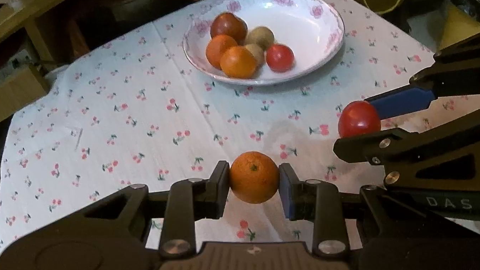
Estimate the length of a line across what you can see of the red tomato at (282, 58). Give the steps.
Actual size ≈ 2.8 cm
Opposite edges: (266, 58), (294, 58)
Apparent size = 294 − 266 = 28 px
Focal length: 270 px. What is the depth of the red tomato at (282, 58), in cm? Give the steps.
Distance from the camera = focal length × actual size ÷ apparent size = 270 × 2.8 ÷ 28 = 27.0 cm
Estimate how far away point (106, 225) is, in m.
0.06
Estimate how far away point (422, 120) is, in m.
0.21
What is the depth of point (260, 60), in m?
0.26
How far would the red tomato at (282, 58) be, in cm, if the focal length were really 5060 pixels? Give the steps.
Distance from the camera = focal length × actual size ÷ apparent size = 5060 × 2.8 ÷ 28 = 506.0 cm
